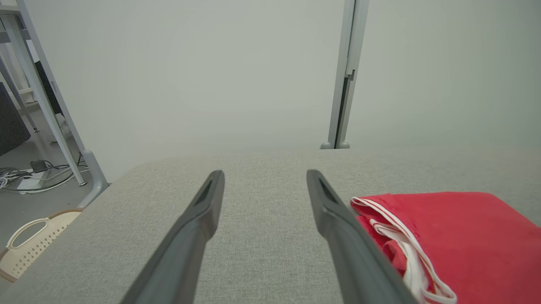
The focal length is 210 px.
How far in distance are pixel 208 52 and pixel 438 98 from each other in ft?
2.73

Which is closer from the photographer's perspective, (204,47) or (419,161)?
(419,161)

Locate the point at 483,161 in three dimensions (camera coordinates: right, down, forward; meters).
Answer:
(0.444, 0.002, 0.414)

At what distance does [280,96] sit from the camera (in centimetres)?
74.3

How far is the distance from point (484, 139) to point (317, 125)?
69.2 cm

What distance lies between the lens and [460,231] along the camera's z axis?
226mm

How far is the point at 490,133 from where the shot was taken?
0.81 meters

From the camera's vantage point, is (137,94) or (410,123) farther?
(410,123)

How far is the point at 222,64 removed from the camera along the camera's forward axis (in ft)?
2.25

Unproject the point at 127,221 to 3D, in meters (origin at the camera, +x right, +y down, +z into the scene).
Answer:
(-0.212, 0.090, 0.302)

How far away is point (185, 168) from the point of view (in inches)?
17.23

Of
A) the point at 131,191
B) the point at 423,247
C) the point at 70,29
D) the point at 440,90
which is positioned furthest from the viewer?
the point at 440,90

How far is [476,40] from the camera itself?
2.113ft

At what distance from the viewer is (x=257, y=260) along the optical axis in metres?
0.23

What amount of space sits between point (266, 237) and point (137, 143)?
794 millimetres

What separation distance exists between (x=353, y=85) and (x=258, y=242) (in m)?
0.67

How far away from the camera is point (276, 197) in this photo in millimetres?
326

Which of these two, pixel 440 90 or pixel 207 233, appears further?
pixel 440 90

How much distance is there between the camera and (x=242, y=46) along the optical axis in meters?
0.66

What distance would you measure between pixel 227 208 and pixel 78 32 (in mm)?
796

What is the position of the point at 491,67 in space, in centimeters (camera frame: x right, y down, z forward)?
(77.6, -32.9, 68.3)

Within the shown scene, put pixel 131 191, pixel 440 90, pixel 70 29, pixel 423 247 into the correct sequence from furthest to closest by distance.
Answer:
pixel 440 90, pixel 70 29, pixel 131 191, pixel 423 247

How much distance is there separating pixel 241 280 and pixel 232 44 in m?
0.67
